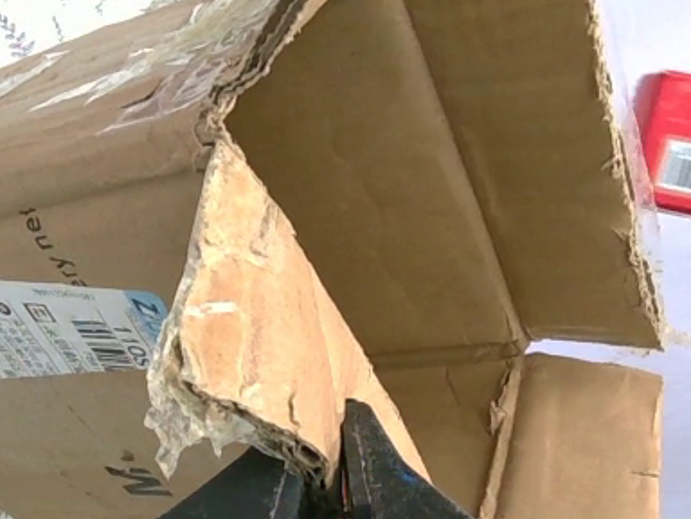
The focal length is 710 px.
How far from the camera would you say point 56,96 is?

17.1 cm

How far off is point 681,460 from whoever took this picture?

63.6 cm

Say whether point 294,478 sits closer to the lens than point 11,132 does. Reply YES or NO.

YES

